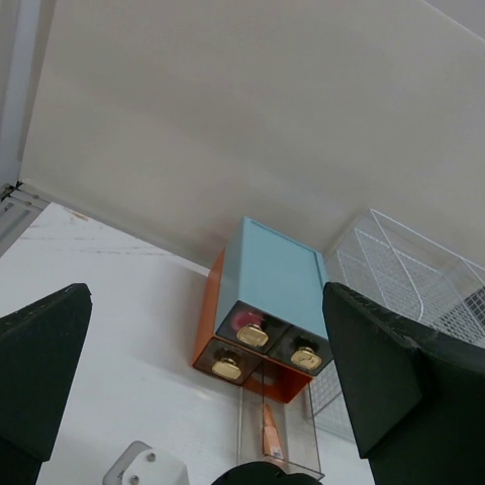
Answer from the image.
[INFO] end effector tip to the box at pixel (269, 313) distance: 36.9 cm
